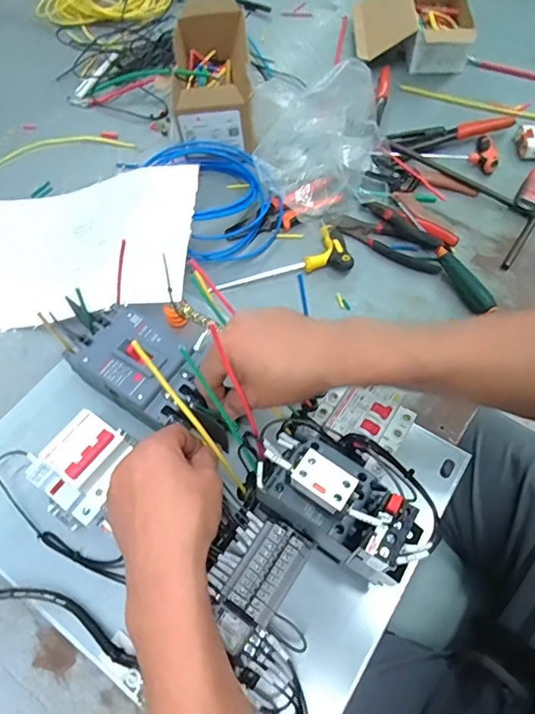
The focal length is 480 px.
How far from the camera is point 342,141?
0.591 m

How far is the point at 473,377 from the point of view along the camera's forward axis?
330mm

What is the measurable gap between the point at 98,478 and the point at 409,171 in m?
0.531

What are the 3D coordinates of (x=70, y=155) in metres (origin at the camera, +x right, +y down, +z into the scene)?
(-0.286, -0.293, 0.695)

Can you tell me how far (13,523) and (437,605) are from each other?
472 mm

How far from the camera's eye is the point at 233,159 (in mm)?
625

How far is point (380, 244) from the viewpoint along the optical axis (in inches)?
23.26

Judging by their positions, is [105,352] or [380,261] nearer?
[105,352]

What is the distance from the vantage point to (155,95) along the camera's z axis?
74.1cm

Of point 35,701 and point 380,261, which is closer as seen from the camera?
point 35,701

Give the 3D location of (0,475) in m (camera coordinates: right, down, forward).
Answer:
(-0.250, 0.111, 0.446)

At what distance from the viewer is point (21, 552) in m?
0.419

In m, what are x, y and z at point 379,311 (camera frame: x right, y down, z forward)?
(0.130, -0.053, 0.554)

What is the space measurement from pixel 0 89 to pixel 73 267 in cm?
44.5

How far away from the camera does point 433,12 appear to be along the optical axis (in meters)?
0.794

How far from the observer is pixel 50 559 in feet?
1.363

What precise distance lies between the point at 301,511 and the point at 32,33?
0.965 metres

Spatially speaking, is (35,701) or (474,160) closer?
(35,701)

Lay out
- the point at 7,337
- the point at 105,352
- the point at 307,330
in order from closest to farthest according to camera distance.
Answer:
the point at 307,330 < the point at 105,352 < the point at 7,337

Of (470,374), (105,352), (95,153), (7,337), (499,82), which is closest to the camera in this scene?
(470,374)

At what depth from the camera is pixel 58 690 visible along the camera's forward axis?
15.02 inches

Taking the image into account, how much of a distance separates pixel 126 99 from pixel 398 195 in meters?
0.460

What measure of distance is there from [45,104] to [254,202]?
0.405 meters
